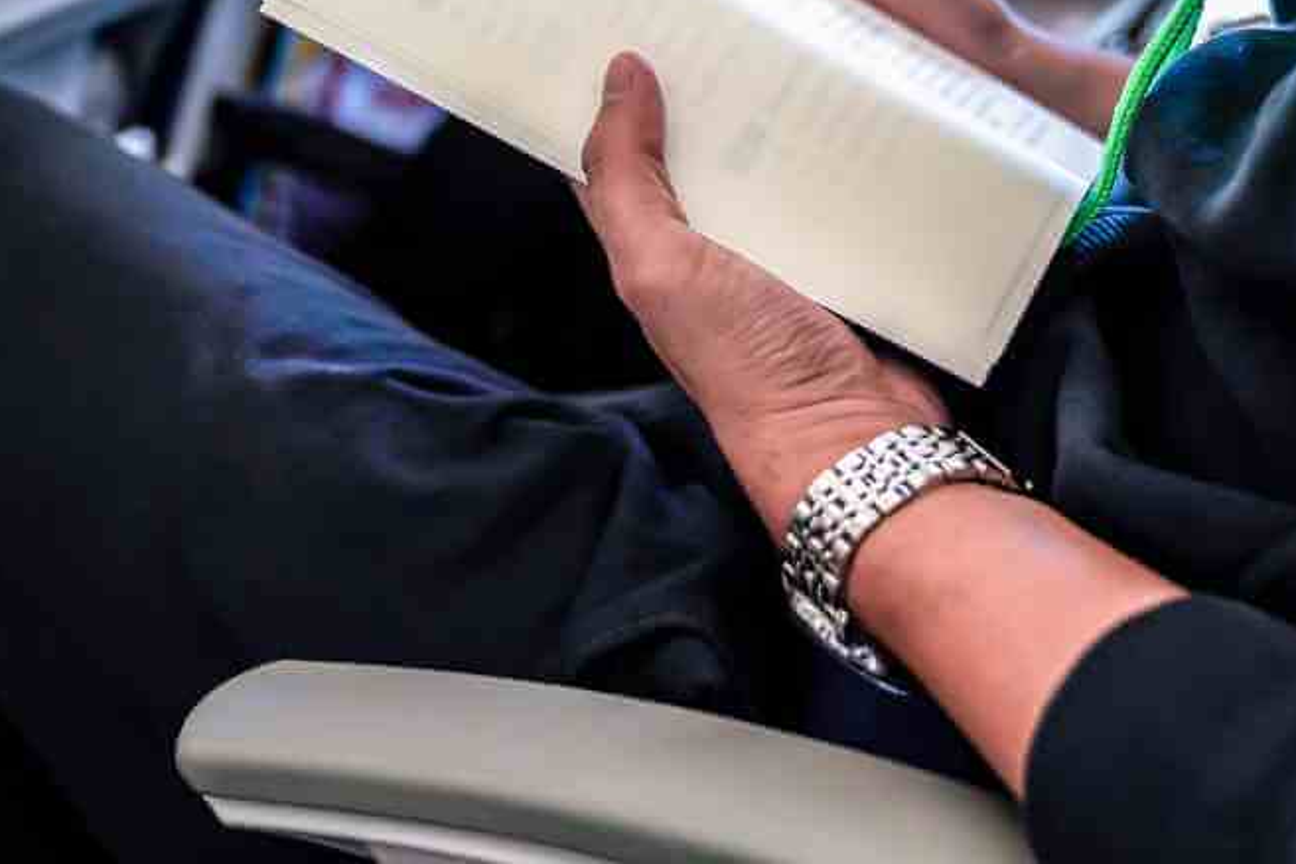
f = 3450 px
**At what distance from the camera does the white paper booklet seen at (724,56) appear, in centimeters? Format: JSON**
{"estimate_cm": 90.2}

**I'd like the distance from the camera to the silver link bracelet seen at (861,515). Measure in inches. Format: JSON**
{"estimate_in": 31.8}

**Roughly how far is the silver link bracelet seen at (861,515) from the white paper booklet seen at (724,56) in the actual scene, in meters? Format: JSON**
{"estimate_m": 0.148}

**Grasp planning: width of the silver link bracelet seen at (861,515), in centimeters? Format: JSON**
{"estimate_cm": 1.9}

